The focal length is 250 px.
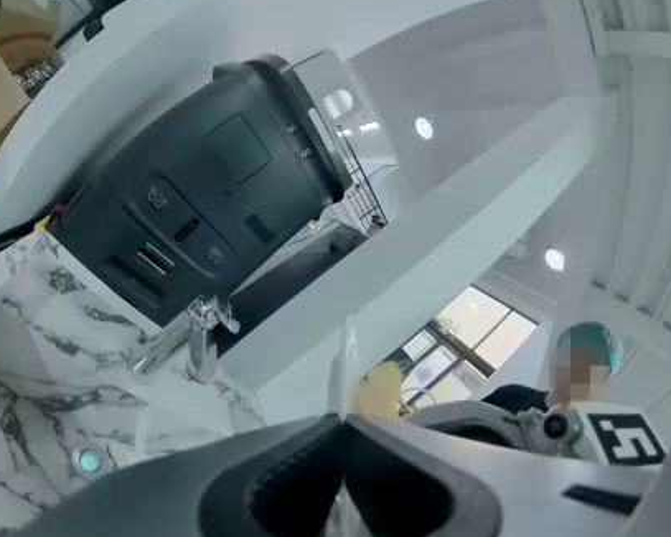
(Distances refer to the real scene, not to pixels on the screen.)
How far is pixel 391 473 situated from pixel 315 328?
1.749 feet

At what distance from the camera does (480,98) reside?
129.95 inches

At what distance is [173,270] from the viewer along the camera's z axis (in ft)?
2.164

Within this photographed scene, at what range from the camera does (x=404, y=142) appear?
17.242 ft

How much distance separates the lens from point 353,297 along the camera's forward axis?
1.977ft

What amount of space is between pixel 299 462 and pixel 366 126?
20.025ft

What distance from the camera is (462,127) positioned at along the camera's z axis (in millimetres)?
3913

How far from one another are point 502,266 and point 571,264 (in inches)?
62.31

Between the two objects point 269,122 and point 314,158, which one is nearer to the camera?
point 269,122

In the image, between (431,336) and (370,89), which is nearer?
(370,89)

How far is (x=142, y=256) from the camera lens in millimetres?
596

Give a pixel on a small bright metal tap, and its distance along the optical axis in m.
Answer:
(195,328), 0.259 m

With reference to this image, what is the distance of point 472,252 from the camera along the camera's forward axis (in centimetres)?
62.8

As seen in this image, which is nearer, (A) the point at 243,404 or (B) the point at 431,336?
(A) the point at 243,404

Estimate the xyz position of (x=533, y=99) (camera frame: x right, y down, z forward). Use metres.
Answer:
(2.826, -2.545, 2.683)

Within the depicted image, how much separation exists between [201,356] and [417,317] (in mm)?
552

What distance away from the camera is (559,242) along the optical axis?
3.609 m

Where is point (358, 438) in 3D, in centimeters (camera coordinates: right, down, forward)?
(0.9, 6.9, 8.6)
